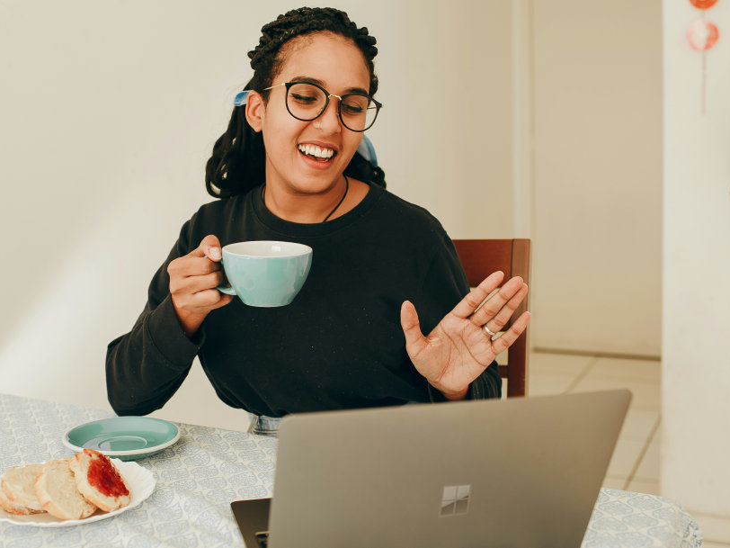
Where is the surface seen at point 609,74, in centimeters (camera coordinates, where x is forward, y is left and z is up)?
(391, -120, 98)

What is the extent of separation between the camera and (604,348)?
13.6 ft

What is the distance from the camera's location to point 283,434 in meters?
0.64

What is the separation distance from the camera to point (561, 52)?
397cm

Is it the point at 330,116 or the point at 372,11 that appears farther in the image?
the point at 372,11

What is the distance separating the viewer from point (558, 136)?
159 inches

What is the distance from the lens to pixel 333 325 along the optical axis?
1.32 m

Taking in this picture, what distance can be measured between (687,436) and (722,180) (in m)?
0.72

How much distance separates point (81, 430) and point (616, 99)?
11.2 feet

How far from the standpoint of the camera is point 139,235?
73.3 inches

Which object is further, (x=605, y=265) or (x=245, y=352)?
(x=605, y=265)

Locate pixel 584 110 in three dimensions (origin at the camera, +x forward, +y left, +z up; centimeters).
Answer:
(397, -110, 82)

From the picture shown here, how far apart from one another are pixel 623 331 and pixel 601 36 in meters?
1.48

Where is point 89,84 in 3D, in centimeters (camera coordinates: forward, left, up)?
(169, 60, 42)

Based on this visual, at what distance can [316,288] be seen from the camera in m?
1.33

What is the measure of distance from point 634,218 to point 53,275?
121 inches

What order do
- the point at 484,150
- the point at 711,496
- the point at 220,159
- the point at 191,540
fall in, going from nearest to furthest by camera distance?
1. the point at 191,540
2. the point at 220,159
3. the point at 711,496
4. the point at 484,150

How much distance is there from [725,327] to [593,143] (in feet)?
6.54

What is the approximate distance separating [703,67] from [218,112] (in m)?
1.25

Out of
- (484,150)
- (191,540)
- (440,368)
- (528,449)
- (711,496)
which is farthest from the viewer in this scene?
(484,150)

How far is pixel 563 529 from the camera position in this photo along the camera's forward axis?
2.55ft

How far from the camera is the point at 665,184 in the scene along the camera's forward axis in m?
2.15

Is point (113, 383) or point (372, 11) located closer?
point (113, 383)
